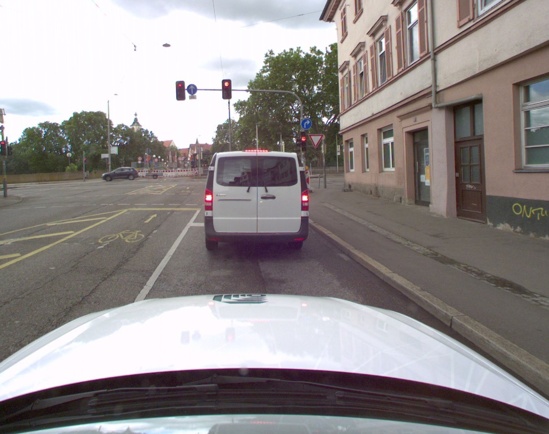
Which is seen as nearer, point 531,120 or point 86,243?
point 86,243

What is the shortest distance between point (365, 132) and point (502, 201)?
28.2 feet

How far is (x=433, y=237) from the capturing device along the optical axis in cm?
737

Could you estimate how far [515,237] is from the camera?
7.15 meters

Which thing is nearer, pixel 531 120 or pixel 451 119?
pixel 531 120

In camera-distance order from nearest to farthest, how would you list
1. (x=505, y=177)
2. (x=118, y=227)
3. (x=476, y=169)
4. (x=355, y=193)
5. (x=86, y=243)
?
(x=86, y=243) < (x=505, y=177) < (x=118, y=227) < (x=476, y=169) < (x=355, y=193)

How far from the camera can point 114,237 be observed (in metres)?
7.11

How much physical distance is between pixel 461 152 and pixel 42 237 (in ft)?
35.4

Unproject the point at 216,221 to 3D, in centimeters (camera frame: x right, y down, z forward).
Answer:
(-102, 6, 554)

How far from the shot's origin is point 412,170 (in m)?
11.9

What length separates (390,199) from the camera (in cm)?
1347

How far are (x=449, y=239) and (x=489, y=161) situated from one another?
2.43m

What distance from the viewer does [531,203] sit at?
721 centimetres

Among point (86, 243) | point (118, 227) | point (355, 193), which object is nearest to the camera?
point (86, 243)

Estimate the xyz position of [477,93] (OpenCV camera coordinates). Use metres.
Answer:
(4.77, -2.94, 8.09)

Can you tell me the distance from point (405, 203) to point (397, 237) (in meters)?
5.21

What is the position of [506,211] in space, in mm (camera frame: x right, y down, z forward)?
(4963, -188, 7819)

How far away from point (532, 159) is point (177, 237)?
25.0 feet

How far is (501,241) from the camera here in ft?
22.5

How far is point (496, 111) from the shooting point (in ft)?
25.3

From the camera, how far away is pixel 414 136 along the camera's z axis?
38.4 ft

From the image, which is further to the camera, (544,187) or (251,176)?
(544,187)

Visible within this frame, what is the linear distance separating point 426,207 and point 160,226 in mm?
8311
